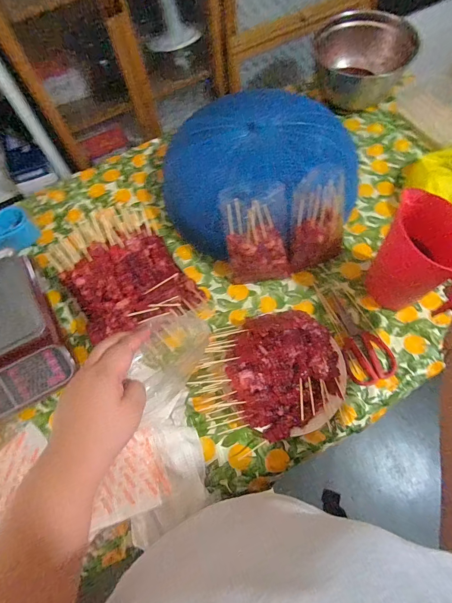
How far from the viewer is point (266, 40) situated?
42.34 inches

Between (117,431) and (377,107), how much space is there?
1071 millimetres

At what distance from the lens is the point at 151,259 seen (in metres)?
0.705

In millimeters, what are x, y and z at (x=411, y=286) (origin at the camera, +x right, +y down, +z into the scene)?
(413, -33, 734)

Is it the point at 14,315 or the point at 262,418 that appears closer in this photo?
the point at 262,418

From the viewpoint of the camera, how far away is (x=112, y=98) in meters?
1.027

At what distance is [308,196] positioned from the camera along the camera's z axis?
0.640 m

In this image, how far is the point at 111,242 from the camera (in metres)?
0.672

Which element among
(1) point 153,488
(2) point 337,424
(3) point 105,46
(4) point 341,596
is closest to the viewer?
(4) point 341,596

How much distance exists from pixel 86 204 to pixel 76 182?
0.074m

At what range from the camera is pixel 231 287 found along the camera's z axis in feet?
2.573

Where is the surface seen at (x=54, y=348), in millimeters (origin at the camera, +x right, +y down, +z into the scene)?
(-351, 96, 677)

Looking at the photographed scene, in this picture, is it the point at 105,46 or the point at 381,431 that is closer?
the point at 105,46

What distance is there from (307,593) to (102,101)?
4.022 feet

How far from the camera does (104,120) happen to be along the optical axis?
1.069 m

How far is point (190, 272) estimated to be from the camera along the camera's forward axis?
31.63 inches

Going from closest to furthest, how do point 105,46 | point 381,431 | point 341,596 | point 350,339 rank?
point 341,596
point 350,339
point 105,46
point 381,431

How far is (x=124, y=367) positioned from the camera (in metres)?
0.334

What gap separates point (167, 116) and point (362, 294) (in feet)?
3.038

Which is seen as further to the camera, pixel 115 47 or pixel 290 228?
pixel 115 47

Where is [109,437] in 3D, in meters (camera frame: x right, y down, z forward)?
(-0.108, 0.125, 0.305)

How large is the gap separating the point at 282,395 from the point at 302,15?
120.4cm

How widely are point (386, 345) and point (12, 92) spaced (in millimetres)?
1086
